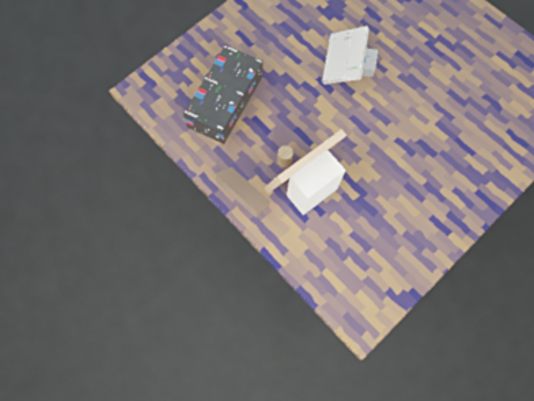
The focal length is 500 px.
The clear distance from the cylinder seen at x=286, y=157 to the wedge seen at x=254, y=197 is 3 in.
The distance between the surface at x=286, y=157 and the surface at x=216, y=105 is 8 in.
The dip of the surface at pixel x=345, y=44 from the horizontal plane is 31 deg.
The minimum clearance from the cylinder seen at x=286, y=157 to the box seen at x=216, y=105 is 5 in.
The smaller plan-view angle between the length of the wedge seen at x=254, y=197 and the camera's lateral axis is 43 deg.
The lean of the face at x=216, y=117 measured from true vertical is 90 deg.
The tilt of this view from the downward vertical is 17 deg.
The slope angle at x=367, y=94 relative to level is 0 deg.
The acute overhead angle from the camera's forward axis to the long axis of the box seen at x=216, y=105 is 24 deg.
